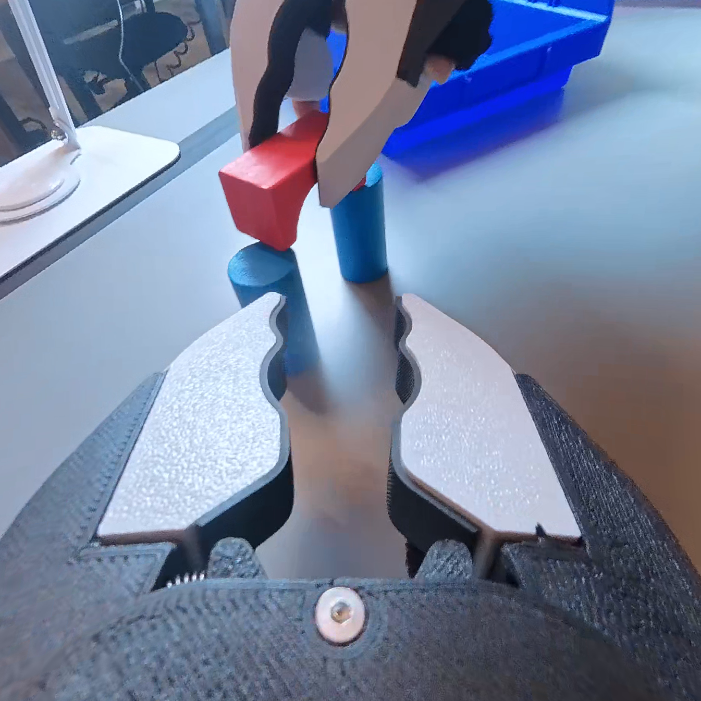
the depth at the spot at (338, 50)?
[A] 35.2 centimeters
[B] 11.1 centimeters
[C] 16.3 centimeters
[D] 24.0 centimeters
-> A
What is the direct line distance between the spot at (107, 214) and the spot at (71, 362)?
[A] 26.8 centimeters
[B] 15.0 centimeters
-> B
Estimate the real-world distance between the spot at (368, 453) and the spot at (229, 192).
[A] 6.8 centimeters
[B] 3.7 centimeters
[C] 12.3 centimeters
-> C
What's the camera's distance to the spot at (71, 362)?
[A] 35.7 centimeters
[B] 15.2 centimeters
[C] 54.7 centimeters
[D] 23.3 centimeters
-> D
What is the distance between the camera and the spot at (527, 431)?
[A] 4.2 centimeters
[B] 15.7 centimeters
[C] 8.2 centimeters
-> C
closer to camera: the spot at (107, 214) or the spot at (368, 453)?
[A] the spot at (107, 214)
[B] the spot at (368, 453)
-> B
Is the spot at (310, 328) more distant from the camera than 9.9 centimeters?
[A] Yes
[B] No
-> A
